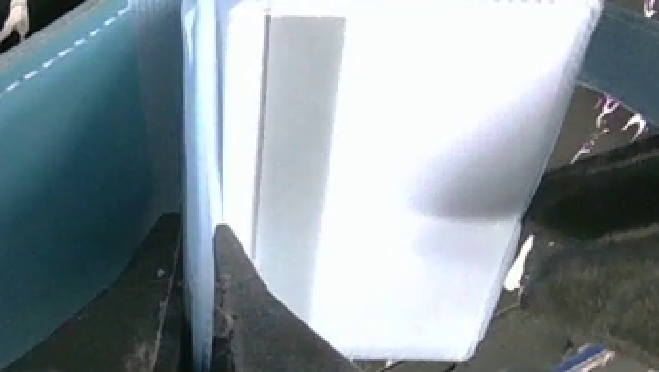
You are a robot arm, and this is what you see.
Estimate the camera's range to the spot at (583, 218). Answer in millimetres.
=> 159 millimetres.
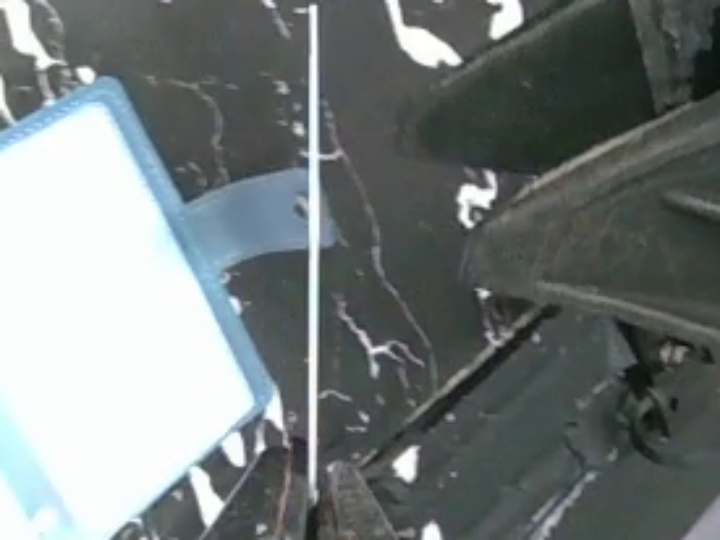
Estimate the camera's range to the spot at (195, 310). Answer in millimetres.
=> 308 millimetres.
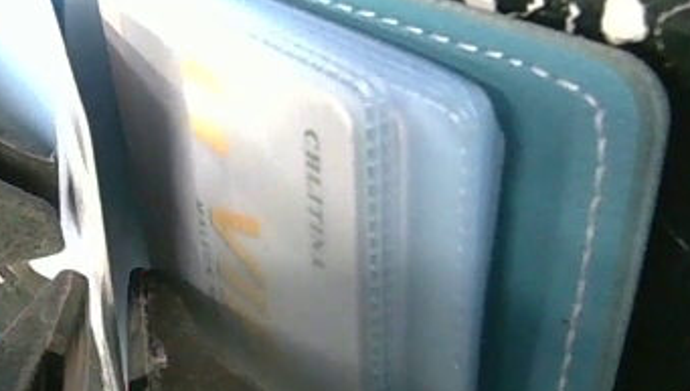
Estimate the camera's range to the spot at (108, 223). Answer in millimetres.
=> 136 millimetres.
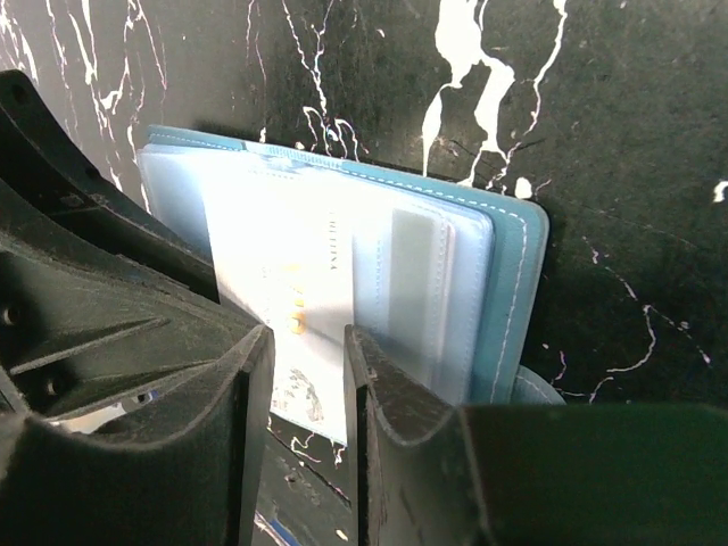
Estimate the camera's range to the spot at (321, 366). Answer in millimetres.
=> 163 millimetres.
